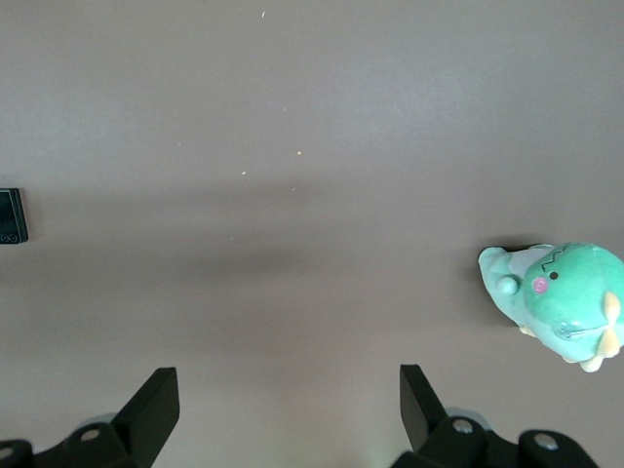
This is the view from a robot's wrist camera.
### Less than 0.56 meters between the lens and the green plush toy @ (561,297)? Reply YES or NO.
YES

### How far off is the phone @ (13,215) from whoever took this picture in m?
0.556

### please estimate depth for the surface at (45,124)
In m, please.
0.530

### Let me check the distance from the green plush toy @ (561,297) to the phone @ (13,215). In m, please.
0.725

